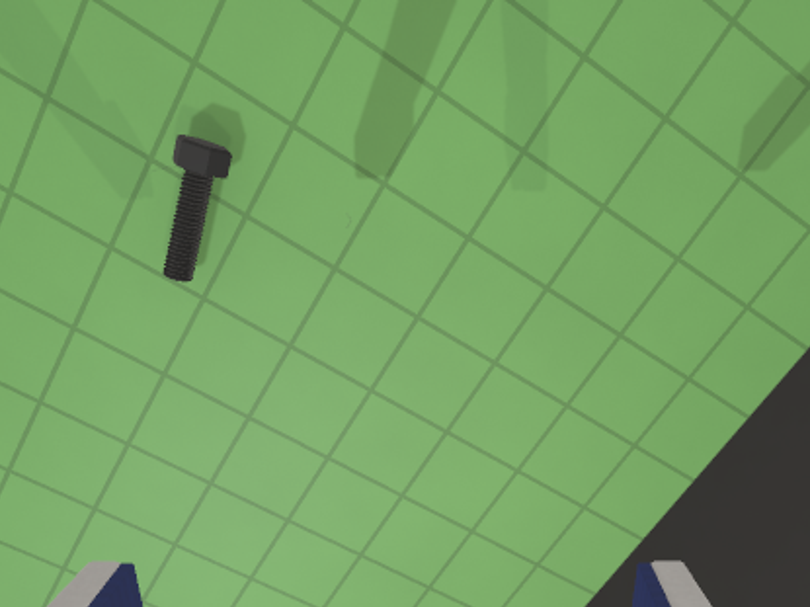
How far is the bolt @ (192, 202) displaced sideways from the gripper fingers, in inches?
2.3 in to the left
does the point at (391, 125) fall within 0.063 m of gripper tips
Nope
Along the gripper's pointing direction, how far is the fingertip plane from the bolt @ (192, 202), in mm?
About 80 mm
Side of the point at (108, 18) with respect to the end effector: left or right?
Left
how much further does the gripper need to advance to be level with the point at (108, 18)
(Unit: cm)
About 8.9 cm
